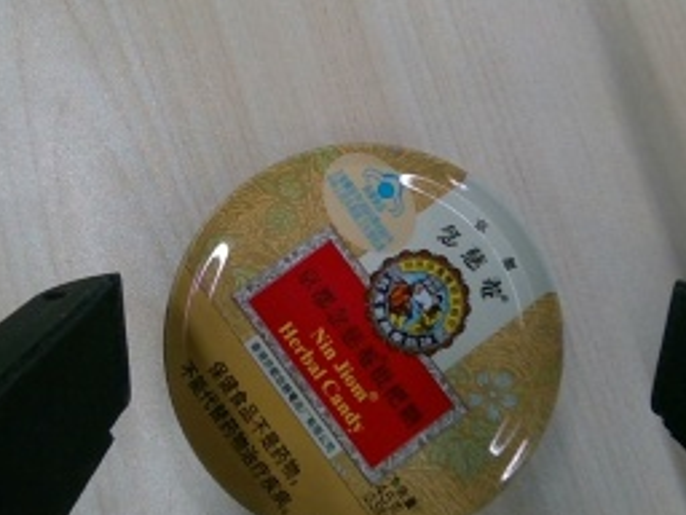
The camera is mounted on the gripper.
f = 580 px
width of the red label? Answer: About 1.5 centimeters
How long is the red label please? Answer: About 3.6 centimeters
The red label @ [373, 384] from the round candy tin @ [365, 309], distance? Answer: About 1.3 centimeters
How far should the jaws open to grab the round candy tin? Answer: About 6.8 centimeters
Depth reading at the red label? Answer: About 10.0 centimeters
